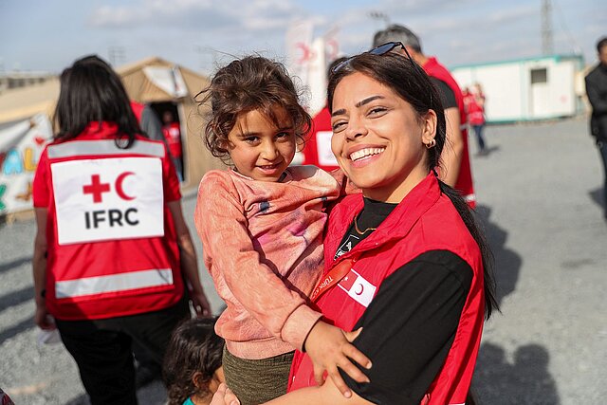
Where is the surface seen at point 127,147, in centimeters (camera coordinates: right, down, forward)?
(-84, -26, 265)

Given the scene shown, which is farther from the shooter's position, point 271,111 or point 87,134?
point 87,134

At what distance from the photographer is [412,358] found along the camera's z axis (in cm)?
112

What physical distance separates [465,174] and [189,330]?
2.56 metres

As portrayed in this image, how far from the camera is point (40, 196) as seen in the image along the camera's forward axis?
260 cm

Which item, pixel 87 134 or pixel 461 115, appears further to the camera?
pixel 461 115

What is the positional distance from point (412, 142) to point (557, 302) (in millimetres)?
4159

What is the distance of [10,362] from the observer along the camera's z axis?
479 centimetres

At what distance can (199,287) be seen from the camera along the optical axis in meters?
3.04

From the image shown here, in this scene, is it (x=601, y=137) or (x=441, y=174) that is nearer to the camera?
(x=441, y=174)

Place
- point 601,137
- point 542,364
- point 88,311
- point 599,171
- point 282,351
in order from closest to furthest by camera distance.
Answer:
point 282,351 < point 88,311 < point 542,364 < point 601,137 < point 599,171

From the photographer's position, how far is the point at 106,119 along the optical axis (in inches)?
106

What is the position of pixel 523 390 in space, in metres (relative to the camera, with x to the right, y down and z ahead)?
(1.42, 1.21, 3.57)

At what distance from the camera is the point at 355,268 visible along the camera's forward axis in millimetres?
1339

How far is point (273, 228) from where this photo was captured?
63.6 inches

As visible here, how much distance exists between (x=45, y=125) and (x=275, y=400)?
11.7m

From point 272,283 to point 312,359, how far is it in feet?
0.71

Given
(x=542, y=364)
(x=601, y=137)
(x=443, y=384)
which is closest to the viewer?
(x=443, y=384)

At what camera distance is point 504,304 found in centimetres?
498

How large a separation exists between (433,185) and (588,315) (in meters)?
3.88

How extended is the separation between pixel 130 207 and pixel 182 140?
13.0 meters

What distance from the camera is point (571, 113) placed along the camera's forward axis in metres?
25.4

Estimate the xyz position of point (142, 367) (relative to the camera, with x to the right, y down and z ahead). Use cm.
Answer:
(-123, 127, 425)
